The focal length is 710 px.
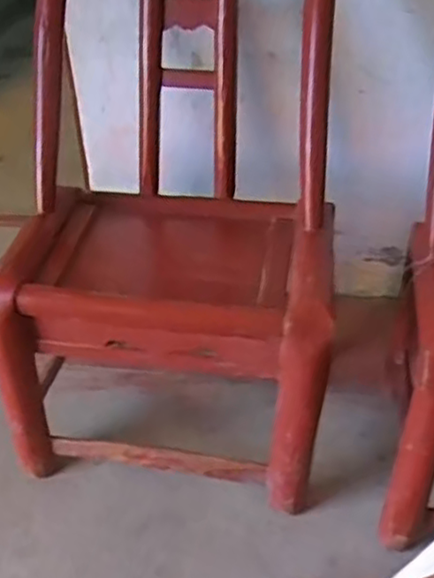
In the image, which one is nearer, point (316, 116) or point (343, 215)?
point (316, 116)

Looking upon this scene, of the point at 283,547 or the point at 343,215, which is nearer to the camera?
the point at 283,547

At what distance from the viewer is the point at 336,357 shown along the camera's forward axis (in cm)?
107.9

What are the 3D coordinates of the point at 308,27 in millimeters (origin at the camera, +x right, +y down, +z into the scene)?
(100, -286, 777)

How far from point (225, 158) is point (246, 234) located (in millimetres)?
103

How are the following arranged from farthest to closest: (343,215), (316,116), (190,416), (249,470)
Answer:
1. (343,215)
2. (190,416)
3. (249,470)
4. (316,116)

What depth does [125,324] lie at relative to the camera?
76.1 cm

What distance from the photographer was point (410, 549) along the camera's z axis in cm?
85.8

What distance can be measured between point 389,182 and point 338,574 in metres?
0.59

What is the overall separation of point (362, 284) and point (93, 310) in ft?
1.91

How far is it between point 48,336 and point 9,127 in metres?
0.95

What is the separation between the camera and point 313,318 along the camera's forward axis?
2.410 ft

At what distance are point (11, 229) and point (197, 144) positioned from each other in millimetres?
444

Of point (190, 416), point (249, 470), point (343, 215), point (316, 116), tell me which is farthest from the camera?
point (343, 215)

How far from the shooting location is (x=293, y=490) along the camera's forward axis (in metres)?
0.85

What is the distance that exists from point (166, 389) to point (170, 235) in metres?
0.25

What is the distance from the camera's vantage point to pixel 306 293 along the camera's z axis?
2.488ft

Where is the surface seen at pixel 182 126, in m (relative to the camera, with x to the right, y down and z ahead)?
(-0.050, -0.235, 1.018)

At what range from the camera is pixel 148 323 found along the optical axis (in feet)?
2.49

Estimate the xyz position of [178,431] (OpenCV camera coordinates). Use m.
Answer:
(-0.054, 0.197, 0.979)

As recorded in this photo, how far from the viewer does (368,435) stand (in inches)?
39.29

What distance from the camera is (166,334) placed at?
76.4cm

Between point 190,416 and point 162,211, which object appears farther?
point 190,416
